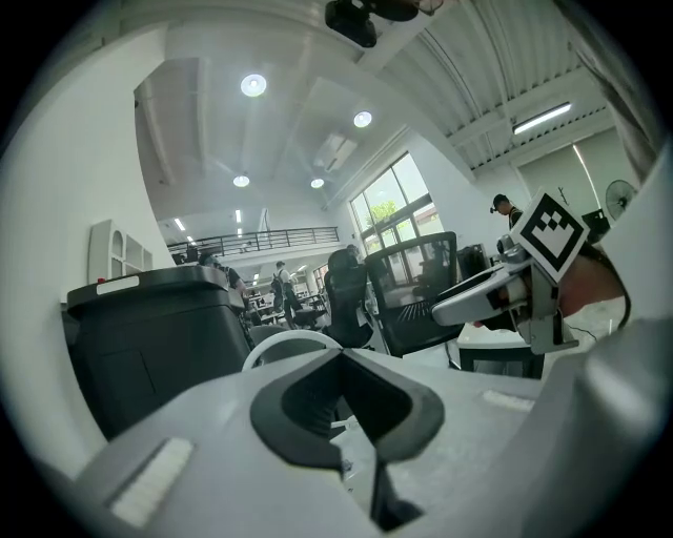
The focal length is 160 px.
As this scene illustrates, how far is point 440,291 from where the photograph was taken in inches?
30.14

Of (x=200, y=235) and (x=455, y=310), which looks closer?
(x=455, y=310)

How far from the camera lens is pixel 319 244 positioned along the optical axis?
6755mm

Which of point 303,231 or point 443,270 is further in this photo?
point 303,231

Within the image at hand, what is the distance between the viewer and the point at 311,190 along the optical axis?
6.805 metres

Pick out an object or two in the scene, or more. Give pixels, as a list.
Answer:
- black bin (158, 346)

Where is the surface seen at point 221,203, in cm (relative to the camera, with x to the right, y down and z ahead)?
(-465.9, -267.2, 525.3)

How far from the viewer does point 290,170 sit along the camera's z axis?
5412mm

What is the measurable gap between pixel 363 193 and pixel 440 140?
4669 mm

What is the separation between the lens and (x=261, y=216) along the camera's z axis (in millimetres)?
6280

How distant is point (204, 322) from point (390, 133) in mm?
5729

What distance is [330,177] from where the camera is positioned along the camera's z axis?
595.0cm

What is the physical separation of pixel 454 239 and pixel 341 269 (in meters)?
0.799

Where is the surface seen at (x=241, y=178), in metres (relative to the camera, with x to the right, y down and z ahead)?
(-3.046, -2.908, 4.157)

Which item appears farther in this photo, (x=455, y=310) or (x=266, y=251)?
(x=266, y=251)

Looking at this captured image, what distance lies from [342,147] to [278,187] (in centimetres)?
336.5

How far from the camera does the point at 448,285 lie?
75.5cm

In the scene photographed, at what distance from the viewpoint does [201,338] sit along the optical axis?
12.51 inches
